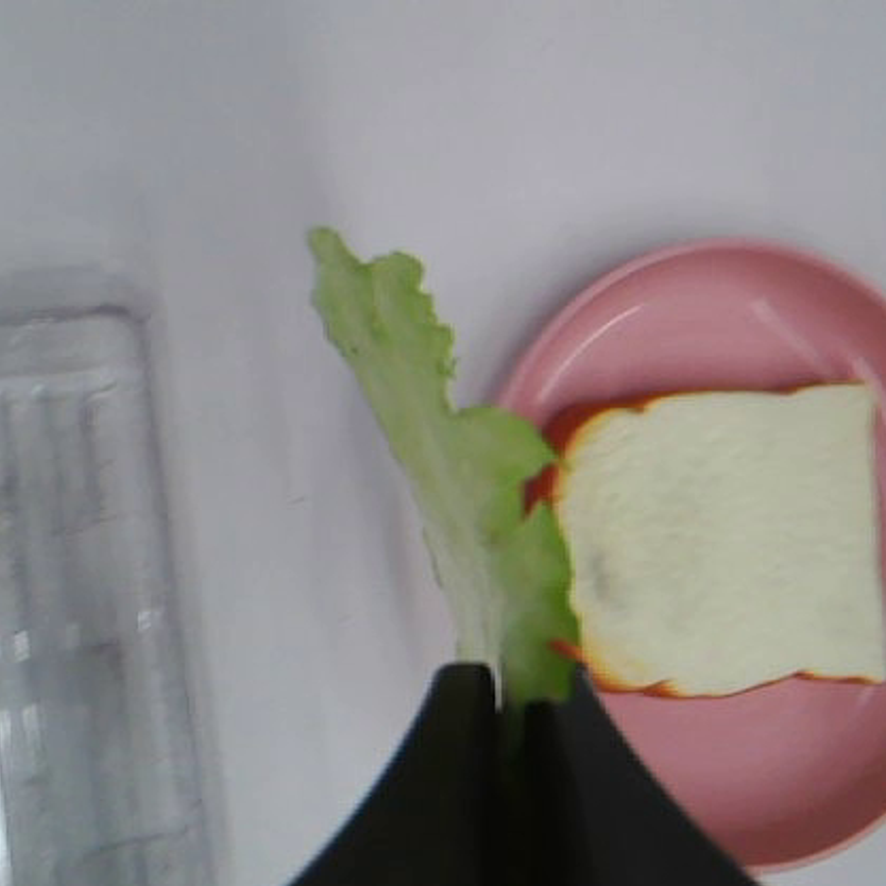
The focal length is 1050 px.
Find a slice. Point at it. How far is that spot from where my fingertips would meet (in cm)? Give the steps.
Where the fingertips would meet: at (502, 738), depth ≈ 12.1 cm
Slice: at (717, 510), depth ≈ 35.4 cm
Ahead = object depth - fingertip depth = 35.4 - 12.1 = 23.3 cm
Right of the fingertips ≈ 7.2 cm
Down from the fingertips ≈ -1.6 cm
Distance = sqrt(ahead^2 + right^2 + down^2) = sqrt(23.3^2 + 7.2^2 + (-1.6)^2) = 24.4 cm
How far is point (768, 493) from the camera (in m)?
0.362
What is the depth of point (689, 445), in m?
0.352
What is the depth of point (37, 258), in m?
0.306
